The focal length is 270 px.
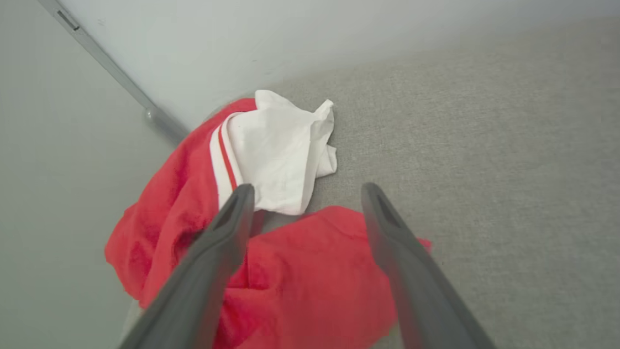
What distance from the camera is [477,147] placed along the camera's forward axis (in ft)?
0.66

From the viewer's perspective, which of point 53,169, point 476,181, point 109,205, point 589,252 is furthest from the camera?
point 109,205

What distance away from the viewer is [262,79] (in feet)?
1.83

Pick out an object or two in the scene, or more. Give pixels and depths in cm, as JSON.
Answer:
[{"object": "grey metal strip", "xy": [106, 62], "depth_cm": 49.5}, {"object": "garment", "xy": [306, 281], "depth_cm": 15.7}]

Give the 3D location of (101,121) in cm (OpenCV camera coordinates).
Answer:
(-37.4, -9.5, 47.9)

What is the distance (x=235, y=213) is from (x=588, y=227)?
0.659 feet

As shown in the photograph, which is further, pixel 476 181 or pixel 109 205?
pixel 109 205

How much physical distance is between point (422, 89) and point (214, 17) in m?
0.39

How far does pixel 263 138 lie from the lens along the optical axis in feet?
0.68

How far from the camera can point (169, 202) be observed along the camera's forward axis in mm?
195

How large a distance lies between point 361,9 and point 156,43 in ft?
1.27

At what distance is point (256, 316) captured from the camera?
150mm

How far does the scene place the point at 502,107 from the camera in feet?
0.71

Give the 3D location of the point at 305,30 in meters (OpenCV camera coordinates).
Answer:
(-0.007, -0.251, 0.464)

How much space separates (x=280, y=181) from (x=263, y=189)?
1.4cm

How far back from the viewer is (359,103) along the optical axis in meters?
0.28

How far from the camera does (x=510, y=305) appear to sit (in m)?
0.14

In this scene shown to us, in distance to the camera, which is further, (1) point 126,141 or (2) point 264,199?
(1) point 126,141
